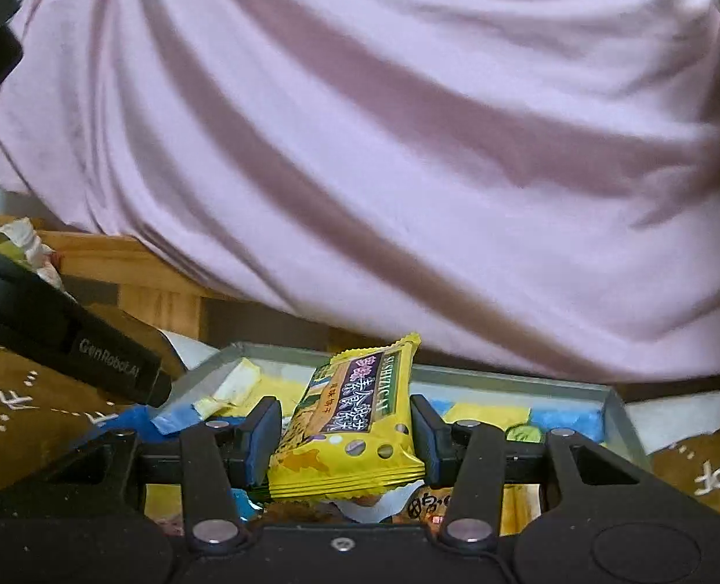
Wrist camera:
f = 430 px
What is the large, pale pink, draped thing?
A piece of cloth.
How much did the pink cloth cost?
The photo can't show what the pink cloth cost.
Camera-to-point column 227, row 499 range? Reply in plain English.
About 6.4 cm.
Which has more distance from the camera: the tray at pixel column 622, row 418 or the yellow cracker packet at pixel column 352, row 424? Reply in plain English.
The tray is further.
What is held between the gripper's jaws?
It is a yellow snack packet with printed writing on it.
